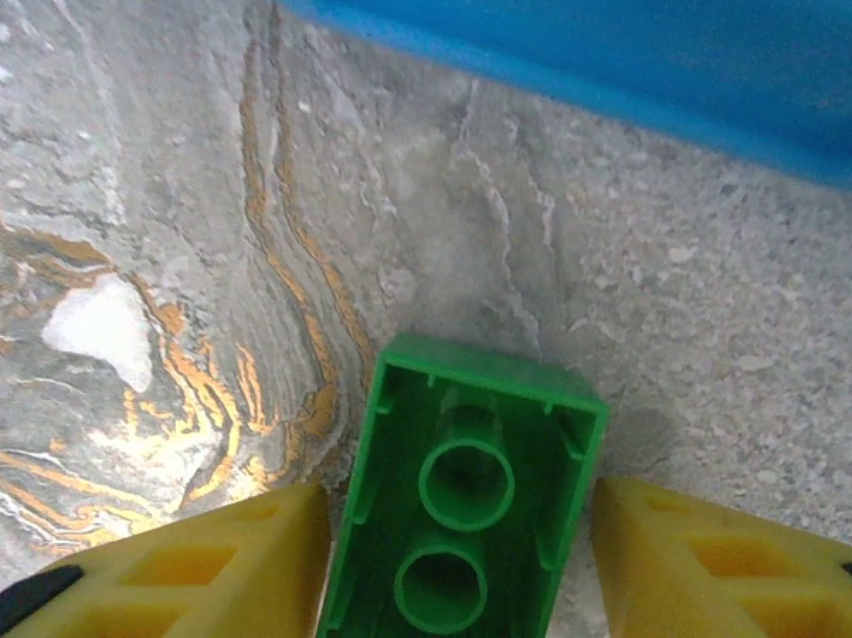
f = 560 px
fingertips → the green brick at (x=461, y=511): 1.4 centimetres
